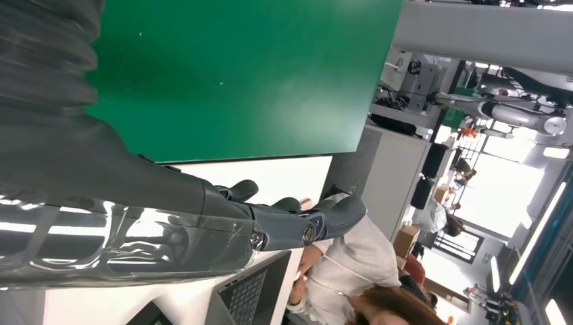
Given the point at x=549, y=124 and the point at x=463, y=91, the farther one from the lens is the point at x=463, y=91.
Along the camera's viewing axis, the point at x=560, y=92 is 3.9 ft out.
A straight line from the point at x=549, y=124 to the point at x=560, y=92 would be 0.5 ft long.
